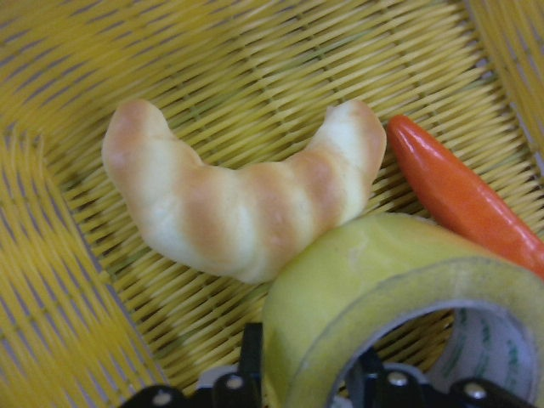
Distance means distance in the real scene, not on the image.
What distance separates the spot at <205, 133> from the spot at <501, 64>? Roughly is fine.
approx 15 centimeters
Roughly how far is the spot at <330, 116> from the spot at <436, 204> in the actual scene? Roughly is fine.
Close to 6 centimeters.
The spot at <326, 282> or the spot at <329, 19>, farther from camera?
The spot at <329, 19>, by depth.
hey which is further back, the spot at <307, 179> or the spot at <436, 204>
I'd go with the spot at <436, 204>.
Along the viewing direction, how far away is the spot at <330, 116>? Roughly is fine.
Its depth is about 18 centimeters.
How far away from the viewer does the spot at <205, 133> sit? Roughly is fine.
Close to 18 centimeters.
